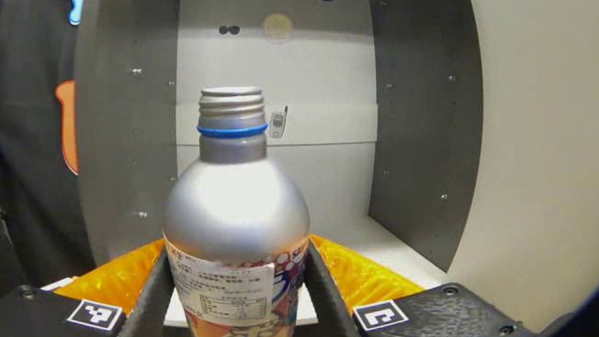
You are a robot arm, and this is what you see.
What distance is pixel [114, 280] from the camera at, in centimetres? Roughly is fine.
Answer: Maybe 10 centimetres.
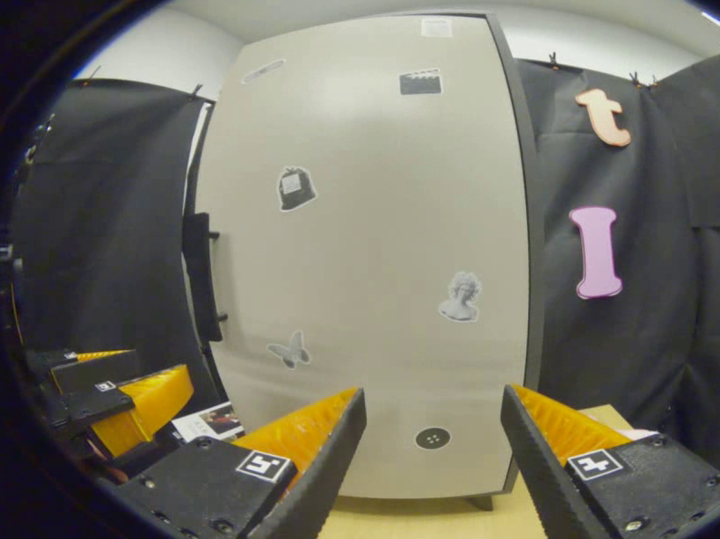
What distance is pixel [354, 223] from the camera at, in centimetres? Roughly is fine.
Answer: Maybe 26 centimetres.
